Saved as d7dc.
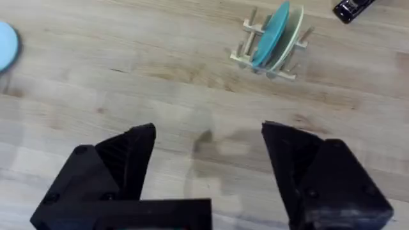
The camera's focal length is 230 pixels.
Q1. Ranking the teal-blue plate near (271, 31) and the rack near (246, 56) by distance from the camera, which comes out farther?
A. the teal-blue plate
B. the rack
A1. B

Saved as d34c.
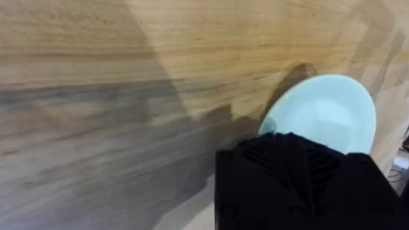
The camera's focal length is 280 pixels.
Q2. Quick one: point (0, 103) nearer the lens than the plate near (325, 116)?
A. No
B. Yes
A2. B

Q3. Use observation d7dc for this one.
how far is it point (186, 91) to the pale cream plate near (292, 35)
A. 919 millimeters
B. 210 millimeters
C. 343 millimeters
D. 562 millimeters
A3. B

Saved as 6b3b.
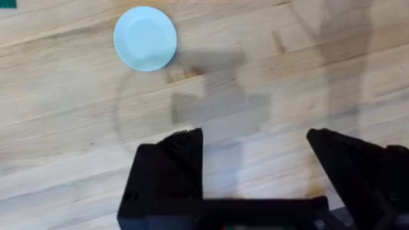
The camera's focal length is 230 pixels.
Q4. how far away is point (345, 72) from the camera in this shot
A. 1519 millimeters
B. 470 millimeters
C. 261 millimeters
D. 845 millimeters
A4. B

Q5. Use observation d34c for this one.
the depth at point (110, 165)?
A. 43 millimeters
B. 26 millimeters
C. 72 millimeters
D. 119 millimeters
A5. D

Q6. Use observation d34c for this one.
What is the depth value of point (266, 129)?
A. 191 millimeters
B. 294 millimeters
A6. A

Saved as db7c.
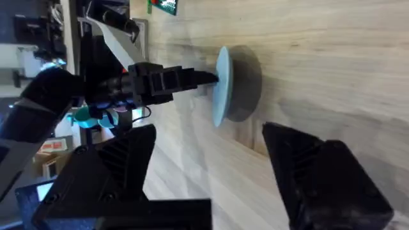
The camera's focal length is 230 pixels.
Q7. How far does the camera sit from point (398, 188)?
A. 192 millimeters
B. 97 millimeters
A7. A

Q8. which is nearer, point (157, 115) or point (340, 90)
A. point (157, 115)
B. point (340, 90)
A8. B

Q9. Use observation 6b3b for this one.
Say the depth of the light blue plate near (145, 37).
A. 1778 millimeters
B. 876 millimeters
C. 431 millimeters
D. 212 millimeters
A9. C

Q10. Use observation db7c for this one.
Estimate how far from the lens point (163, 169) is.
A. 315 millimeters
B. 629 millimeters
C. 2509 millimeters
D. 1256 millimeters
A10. B

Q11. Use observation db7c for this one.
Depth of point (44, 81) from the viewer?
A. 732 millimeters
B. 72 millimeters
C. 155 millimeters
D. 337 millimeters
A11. D

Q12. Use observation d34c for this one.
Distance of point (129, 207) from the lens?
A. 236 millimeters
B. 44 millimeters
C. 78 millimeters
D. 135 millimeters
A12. D

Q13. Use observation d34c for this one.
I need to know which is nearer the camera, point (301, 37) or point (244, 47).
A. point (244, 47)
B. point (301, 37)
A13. A

